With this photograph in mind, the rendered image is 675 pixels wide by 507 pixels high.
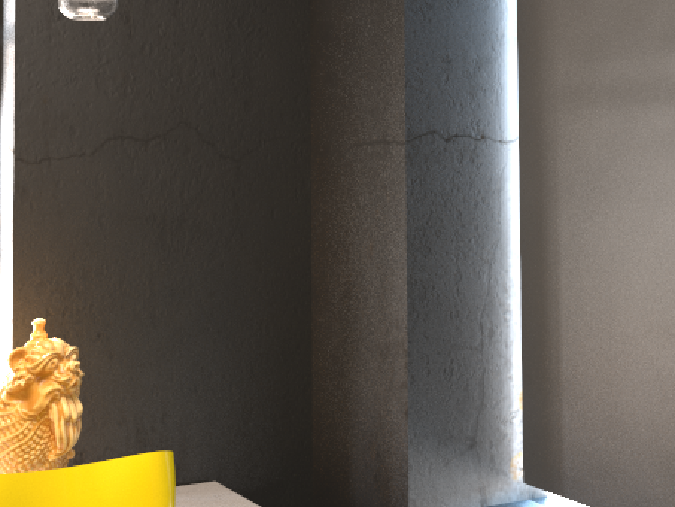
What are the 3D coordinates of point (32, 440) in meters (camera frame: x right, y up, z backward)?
(-0.90, -0.54, -4.02)

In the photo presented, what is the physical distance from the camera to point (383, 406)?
4508 mm

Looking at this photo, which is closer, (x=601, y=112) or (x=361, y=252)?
(x=601, y=112)

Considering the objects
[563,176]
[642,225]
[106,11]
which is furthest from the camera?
[106,11]

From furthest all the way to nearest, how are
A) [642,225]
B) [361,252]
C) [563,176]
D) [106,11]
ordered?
[106,11], [361,252], [563,176], [642,225]

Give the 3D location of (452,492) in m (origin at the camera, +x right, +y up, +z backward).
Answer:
(0.38, -0.78, -4.47)

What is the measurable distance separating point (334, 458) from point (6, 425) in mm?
1304

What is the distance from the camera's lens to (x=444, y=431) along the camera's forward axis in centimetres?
444

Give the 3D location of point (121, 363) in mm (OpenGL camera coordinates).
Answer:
(-740, -369, -4618)

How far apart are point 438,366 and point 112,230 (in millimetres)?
1202

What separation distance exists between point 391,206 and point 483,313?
481 mm

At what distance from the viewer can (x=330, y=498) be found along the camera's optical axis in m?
4.88

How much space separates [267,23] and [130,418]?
148cm

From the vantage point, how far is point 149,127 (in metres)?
4.60

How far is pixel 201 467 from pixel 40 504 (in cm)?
138

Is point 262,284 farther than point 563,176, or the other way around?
point 262,284

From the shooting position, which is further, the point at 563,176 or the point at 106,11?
the point at 106,11

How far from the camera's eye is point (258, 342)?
15.9 feet

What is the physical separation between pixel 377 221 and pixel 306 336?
66 centimetres

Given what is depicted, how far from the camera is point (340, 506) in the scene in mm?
4811

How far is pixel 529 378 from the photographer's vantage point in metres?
4.49

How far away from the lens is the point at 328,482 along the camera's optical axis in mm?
4886

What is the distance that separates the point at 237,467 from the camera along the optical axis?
485 cm
